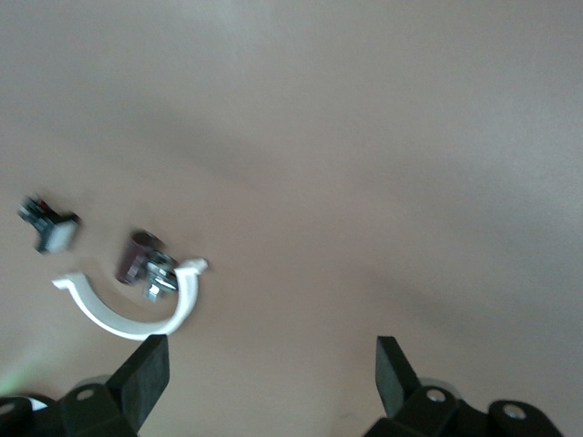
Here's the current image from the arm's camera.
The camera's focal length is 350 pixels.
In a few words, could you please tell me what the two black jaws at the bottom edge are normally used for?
Gripping and picking up objects
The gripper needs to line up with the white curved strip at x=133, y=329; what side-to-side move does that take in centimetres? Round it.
20 centimeters left
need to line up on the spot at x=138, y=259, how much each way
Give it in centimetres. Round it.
17 centimeters left, 0 centimeters up
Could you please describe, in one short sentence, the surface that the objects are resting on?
The objects are resting on a smooth, plain beige-grey surface.
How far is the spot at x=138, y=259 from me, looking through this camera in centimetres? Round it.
40 centimeters
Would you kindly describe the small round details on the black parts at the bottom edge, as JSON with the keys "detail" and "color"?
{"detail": "round screw heads", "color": "silver-grey"}
